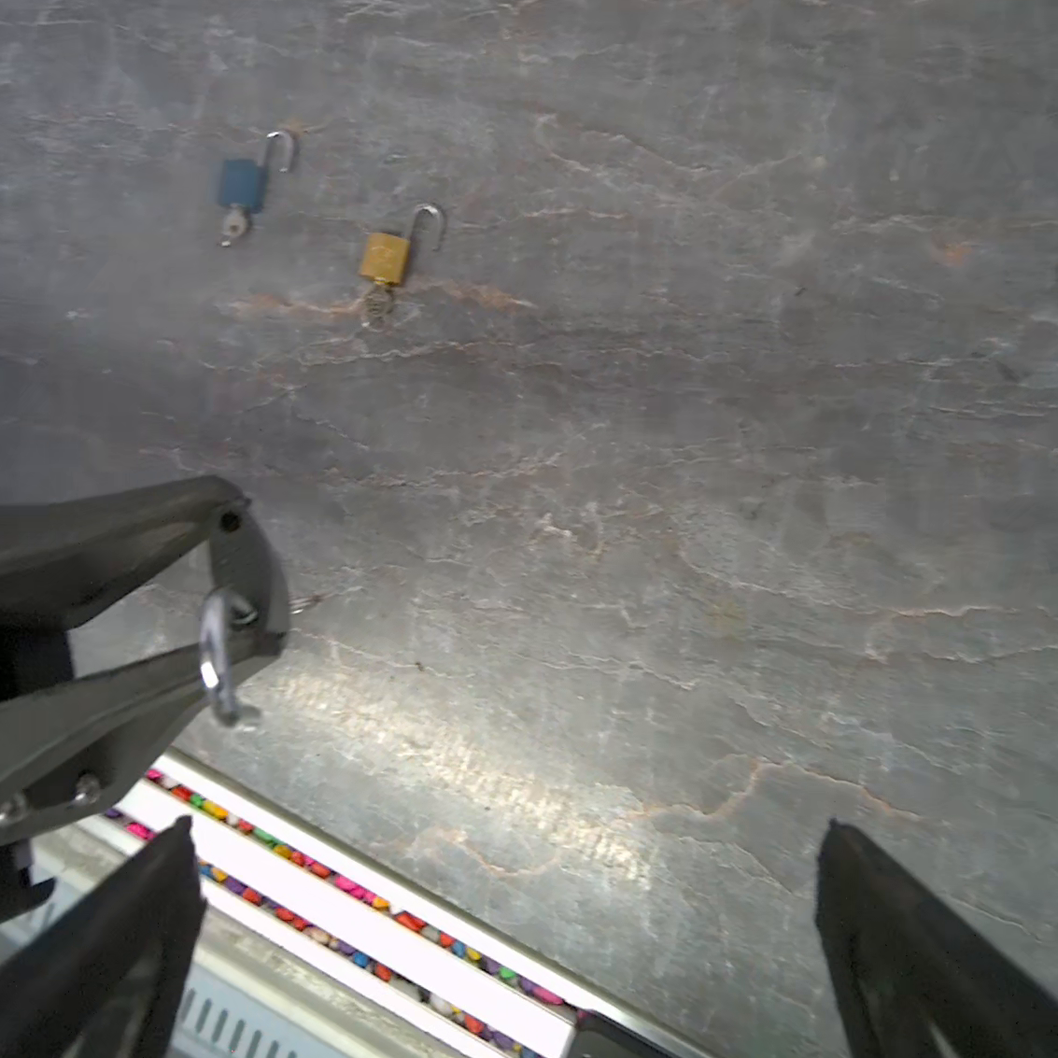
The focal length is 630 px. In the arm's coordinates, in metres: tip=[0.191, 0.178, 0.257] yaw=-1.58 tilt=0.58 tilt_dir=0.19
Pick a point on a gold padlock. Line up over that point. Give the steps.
Gold padlock: at (386, 254)
Where the gripper would land: (561, 652)
Gap right in the picture ≈ -0.097 m
Gap up in the picture ≈ 0.210 m
Picture right, in the arm's axes = (cos(yaw), sin(yaw)) = (cos(-1.58), sin(-1.58)) = (-0.009, -1.000)
Picture up, in the arm's axes = (-sin(yaw), cos(yaw)) = (1.000, -0.009)
Move = gap right × picture right + gap up × picture up = -0.097 × (-0.009, -1.000) + 0.210 × (1.000, -0.009) = (0.211, 0.095) m
Goal = tip + move = (0.191, 0.178) + (0.211, 0.095) = (0.402, 0.273) m
Length of the move = √(0.211² + 0.095²) = 0.231 m
Lined up before the move (within 0.02 m)? 0.231 ≥ 0.02, so no
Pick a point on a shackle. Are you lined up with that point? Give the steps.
Shackle: at (213, 657)
Where the gripper would land: (561, 652)
Gap right in the picture ≈ -0.066 m
Gap up in the picture ≈ 0.023 m
Picture right, in the arm's axes = (cos(yaw), sin(yaw)) = (cos(-1.58), sin(-1.58)) = (-0.009, -1.000)
Picture up, in the arm's axes = (-sin(yaw), cos(yaw)) = (1.000, -0.009)
Move = gap right × picture right + gap up × picture up = -0.066 × (-0.009, -1.000) + 0.023 × (1.000, -0.009) = (0.024, 0.066) m
Goal = tip + move = (0.191, 0.178) + (0.024, 0.066) = (0.215, 0.244) m
Length of the move = √(0.024² + 0.066²) = 0.070 m
Lined up (within 0.02 m)? 0.070 ≥ 0.02, so no
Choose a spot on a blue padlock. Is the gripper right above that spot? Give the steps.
Blue padlock: at (241, 181)
Where the gripper would land: (561, 652)
Gap right in the picture ≈ -0.186 m
Gap up in the picture ≈ 0.258 m
Picture right, in the arm's axes = (cos(yaw), sin(yaw)) = (cos(-1.58), sin(-1.58)) = (-0.009, -1.000)
Picture up, in the arm's axes = (-sin(yaw), cos(yaw)) = (1.000, -0.009)
Move = gap right × picture right + gap up × picture up = -0.186 × (-0.009, -1.000) + 0.258 × (1.000, -0.009) = (0.260, 0.184) m
Goal = tip + move = (0.191, 0.178) + (0.260, 0.184) = (0.451, 0.362) m
Length of the move = √(0.260² + 0.184²) = 0.319 m
Lined up (within 0.02 m)? 0.319 ≥ 0.02, so no
